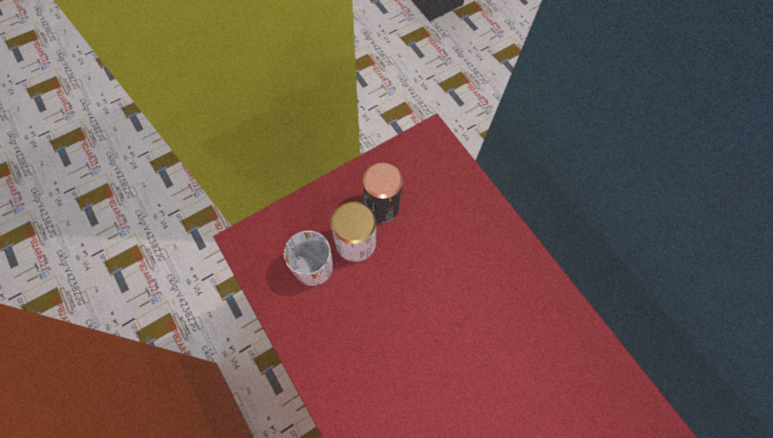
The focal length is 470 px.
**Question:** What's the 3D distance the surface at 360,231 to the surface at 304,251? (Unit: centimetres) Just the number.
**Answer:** 14.7

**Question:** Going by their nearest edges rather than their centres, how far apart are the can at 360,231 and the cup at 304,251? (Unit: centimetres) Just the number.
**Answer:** 1.4

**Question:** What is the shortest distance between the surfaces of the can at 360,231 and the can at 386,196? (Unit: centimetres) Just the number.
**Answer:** 1.6

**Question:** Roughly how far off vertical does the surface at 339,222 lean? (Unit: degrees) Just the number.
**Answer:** 90

